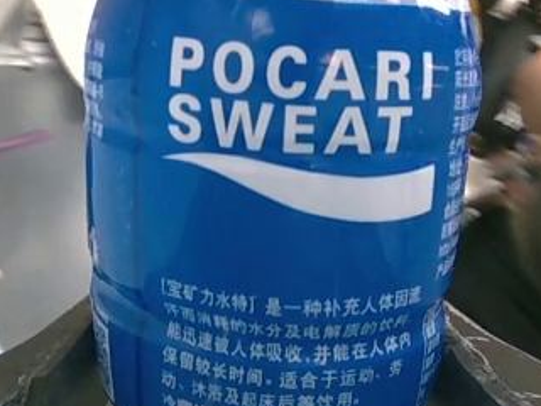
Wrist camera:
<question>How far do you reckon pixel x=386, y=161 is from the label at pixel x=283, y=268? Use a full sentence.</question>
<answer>As the crow flies, pixel x=386, y=161 to the label at pixel x=283, y=268 is 0.019 meters.</answer>
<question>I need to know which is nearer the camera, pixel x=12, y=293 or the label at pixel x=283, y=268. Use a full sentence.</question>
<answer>Comparing how far pixel x=12, y=293 and the label at pixel x=283, y=268 are from the camera, the nearer is the label at pixel x=283, y=268.</answer>
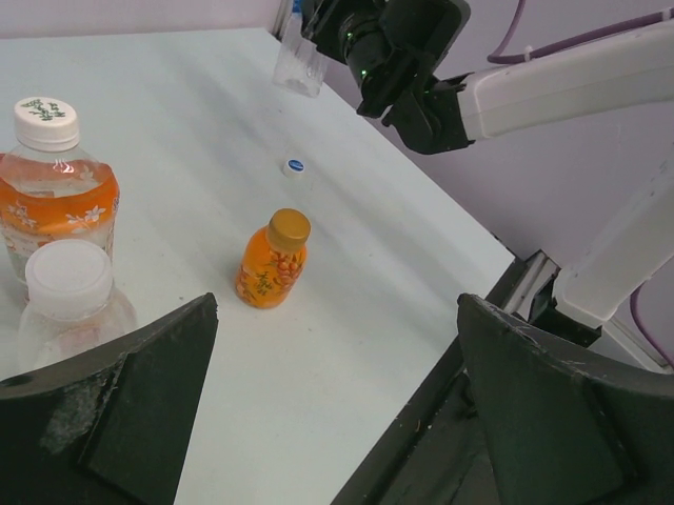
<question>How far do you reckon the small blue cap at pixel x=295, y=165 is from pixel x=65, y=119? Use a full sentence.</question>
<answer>As the crow flies, the small blue cap at pixel x=295, y=165 to pixel x=65, y=119 is 0.403 meters.</answer>
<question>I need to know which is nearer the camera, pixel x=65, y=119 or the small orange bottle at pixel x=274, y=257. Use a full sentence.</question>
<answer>Comparing how far pixel x=65, y=119 and the small orange bottle at pixel x=274, y=257 are from the camera, the nearer is pixel x=65, y=119.</answer>
